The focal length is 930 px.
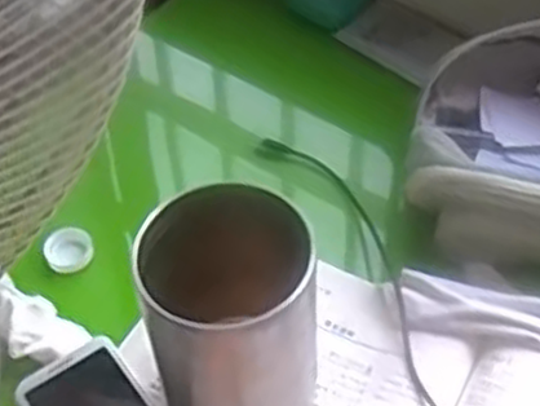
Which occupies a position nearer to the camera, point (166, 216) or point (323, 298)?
point (166, 216)

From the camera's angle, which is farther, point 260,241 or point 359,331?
point 359,331

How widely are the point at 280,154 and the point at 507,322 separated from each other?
9.40 inches

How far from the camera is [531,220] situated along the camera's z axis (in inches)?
23.16

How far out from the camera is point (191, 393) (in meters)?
0.502

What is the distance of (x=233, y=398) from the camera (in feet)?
1.617

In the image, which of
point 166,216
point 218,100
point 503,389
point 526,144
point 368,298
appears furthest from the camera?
point 218,100

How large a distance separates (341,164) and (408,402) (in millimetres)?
850

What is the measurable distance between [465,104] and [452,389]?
0.230 m

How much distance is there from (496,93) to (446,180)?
0.476 feet

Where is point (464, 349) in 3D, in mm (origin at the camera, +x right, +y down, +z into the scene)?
(120, 90, 569)

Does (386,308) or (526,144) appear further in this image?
(526,144)

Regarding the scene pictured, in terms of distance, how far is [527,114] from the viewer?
690mm

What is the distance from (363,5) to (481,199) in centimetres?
30.0

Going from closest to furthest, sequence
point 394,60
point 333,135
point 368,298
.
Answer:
point 368,298, point 394,60, point 333,135

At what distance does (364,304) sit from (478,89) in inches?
7.77

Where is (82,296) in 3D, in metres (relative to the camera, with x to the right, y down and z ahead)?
(-0.129, 0.065, 0.649)

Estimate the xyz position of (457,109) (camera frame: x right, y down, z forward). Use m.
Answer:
(0.139, -0.069, 0.683)

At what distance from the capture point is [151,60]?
1.433 m

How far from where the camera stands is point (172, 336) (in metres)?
0.483

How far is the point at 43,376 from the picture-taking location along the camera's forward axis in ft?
1.857

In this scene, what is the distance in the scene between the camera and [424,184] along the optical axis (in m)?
0.594

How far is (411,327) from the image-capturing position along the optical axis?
57.0 centimetres
